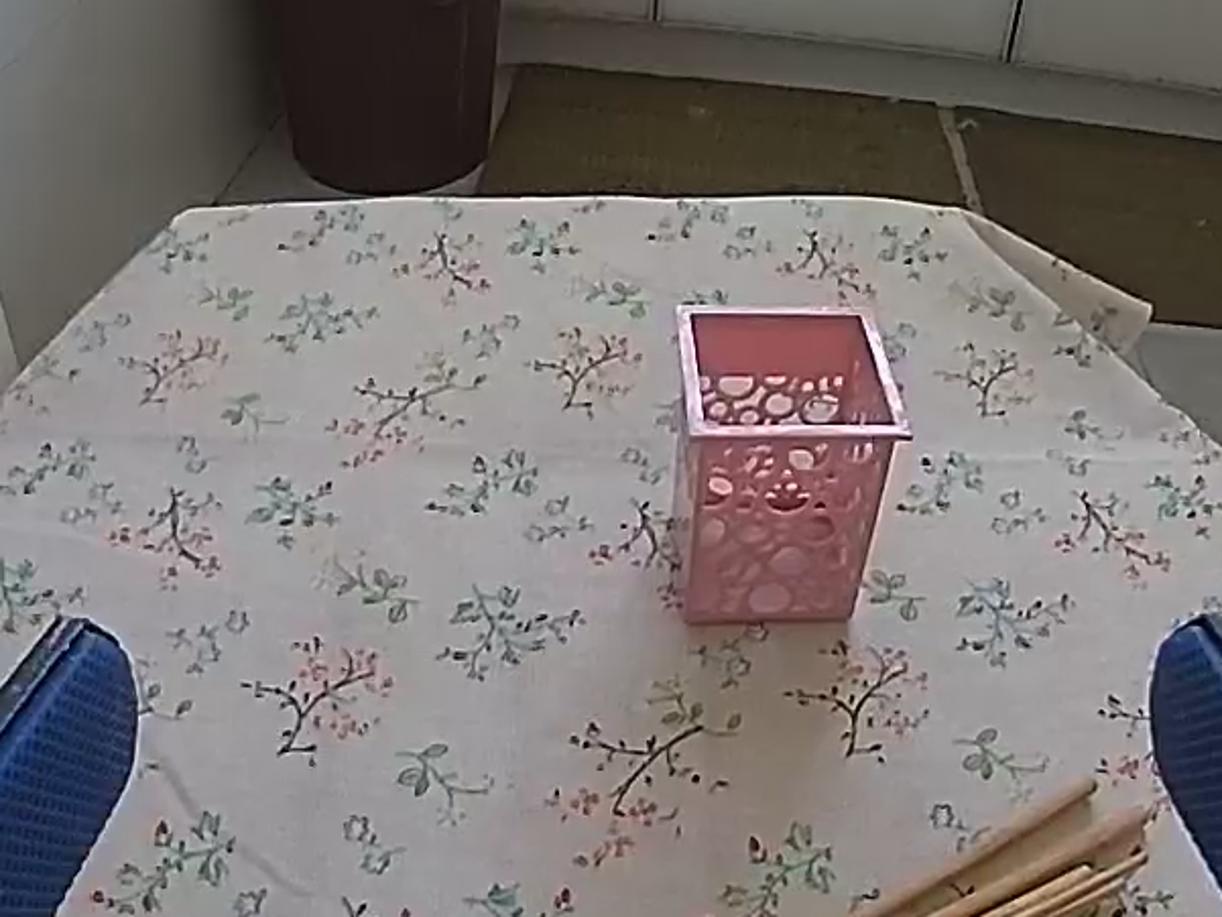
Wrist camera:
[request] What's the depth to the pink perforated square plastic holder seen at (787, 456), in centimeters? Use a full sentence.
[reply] Looking through the camera, the pink perforated square plastic holder seen at (787, 456) is about 42.9 cm away.
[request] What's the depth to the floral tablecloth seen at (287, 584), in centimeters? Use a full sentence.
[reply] Looking through the camera, the floral tablecloth seen at (287, 584) is about 47.6 cm away.
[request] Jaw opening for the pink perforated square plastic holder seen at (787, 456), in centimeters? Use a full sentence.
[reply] The real width of the pink perforated square plastic holder seen at (787, 456) is roughly 7.5 cm.
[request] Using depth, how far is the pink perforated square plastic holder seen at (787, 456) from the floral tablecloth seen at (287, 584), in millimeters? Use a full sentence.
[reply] In the real scene, the pink perforated square plastic holder seen at (787, 456) and the floral tablecloth seen at (287, 584) are separated by 206 mm, point to point.
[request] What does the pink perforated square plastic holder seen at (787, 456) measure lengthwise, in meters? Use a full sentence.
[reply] The physical length of the pink perforated square plastic holder seen at (787, 456) comes to roughly 0.122 m.
